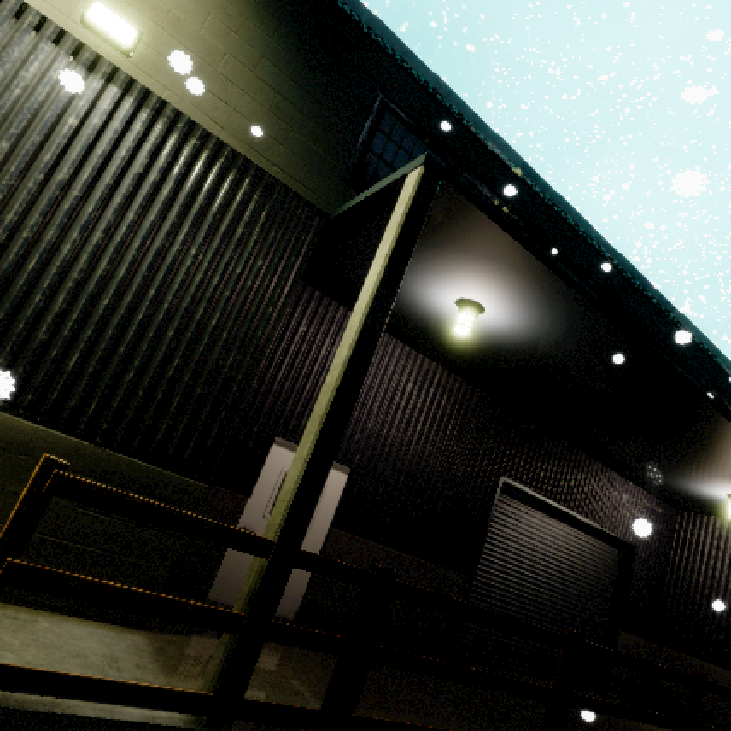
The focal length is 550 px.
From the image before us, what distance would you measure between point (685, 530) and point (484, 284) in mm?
10995

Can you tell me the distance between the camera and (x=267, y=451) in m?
8.28

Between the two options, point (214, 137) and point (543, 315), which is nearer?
point (214, 137)

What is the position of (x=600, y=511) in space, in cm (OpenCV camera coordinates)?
(550, 340, 1233)

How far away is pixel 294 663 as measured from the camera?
6.15m

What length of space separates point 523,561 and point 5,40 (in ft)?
37.7

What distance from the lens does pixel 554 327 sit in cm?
711

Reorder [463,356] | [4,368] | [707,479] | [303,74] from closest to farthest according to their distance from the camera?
[4,368] → [303,74] → [463,356] → [707,479]

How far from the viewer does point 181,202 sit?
19.5 ft

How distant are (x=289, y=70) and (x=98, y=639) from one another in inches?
250

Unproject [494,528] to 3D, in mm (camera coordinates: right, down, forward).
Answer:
(2680, 3344, 10981)

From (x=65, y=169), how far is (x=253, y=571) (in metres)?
4.15

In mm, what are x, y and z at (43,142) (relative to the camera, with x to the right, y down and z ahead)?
(-2978, -2076, 5344)

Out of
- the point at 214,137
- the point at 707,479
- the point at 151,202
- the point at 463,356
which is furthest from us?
the point at 707,479

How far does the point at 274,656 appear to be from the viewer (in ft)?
20.1

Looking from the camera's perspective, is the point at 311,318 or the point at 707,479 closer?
the point at 311,318

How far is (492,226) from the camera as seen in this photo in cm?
560

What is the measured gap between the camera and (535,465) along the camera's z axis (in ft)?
37.1

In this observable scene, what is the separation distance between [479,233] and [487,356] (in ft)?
11.2

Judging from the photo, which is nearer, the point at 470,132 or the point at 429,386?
the point at 470,132

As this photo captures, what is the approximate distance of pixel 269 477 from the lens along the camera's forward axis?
8.42m

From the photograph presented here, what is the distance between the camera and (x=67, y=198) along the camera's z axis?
541 centimetres

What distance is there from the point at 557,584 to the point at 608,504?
89.5 inches
